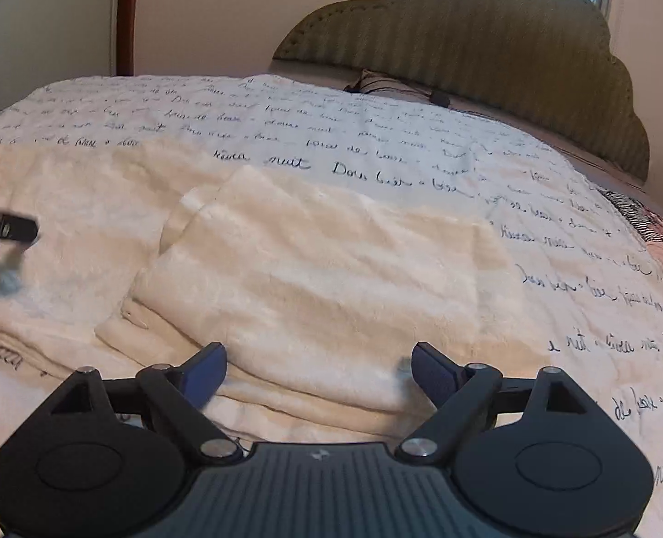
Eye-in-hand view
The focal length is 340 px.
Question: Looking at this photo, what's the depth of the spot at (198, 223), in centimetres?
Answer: 19.4 centimetres.

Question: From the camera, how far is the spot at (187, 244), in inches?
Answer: 7.5 inches.

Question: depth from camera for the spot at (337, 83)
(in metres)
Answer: 1.332 metres.

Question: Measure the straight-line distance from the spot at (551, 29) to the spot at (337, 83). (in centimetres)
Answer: 106.0 centimetres.

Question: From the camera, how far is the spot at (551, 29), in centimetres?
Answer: 101.3 centimetres.

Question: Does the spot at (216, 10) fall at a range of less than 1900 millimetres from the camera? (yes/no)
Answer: Yes.

